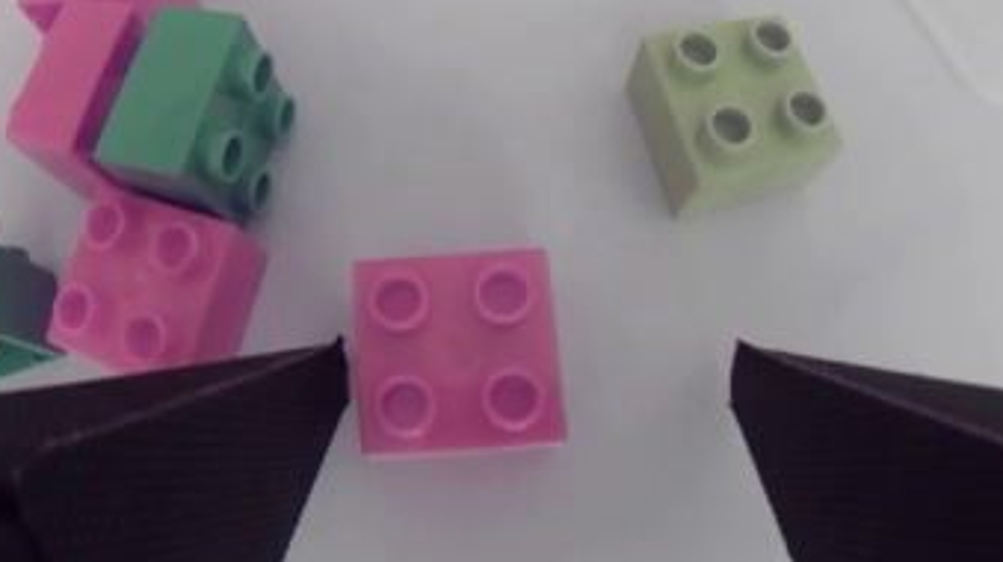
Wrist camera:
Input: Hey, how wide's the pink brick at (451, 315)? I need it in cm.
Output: 3.1cm
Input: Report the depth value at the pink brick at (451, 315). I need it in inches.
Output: 4.0in
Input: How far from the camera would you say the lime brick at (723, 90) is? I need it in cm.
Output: 12.0cm
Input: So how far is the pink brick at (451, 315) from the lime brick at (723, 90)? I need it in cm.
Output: 6.3cm
